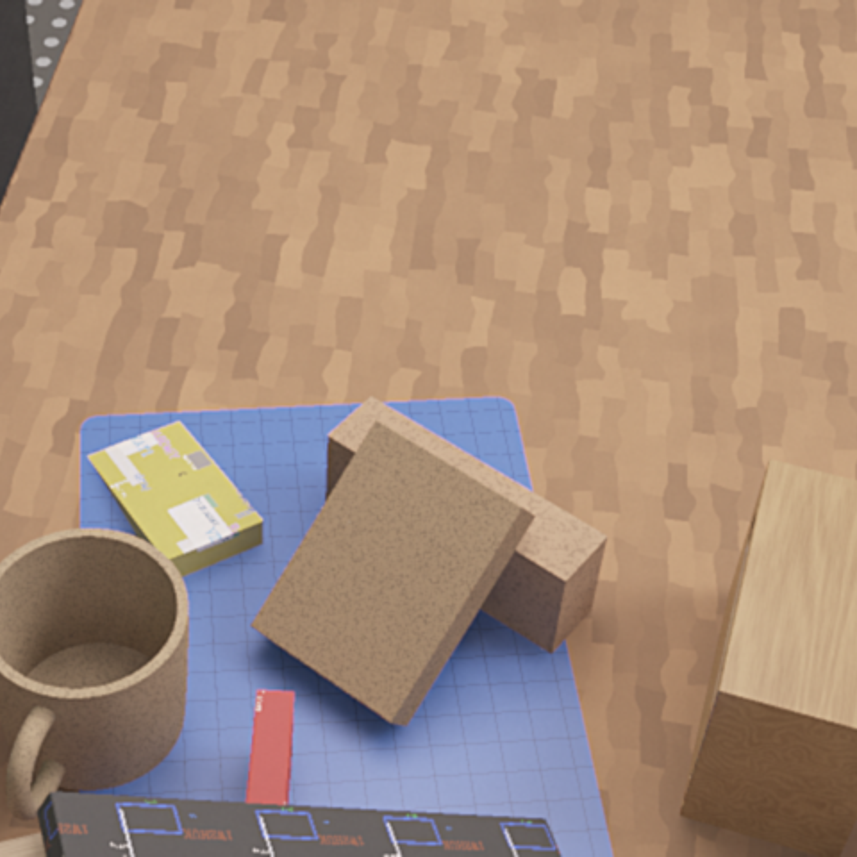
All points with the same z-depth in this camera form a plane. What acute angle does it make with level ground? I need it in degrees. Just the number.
43
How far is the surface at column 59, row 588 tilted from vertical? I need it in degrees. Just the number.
3
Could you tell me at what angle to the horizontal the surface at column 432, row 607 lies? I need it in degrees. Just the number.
36
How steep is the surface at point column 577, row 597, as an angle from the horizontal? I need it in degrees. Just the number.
90
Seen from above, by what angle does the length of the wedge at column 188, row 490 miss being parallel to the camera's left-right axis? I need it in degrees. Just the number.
59
